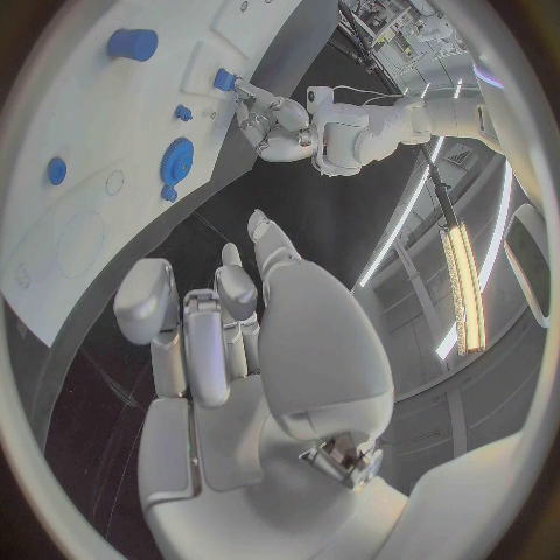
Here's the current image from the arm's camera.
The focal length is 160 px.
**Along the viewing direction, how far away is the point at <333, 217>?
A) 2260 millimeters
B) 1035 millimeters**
B

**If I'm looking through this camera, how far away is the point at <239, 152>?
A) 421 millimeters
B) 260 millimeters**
A

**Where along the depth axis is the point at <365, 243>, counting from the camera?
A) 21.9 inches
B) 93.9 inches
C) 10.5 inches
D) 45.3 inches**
D

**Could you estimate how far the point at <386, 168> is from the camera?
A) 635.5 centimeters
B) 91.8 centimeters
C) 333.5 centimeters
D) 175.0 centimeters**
B

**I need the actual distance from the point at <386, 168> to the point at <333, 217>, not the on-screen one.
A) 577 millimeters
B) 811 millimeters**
A

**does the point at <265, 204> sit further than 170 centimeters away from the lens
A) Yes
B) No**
B

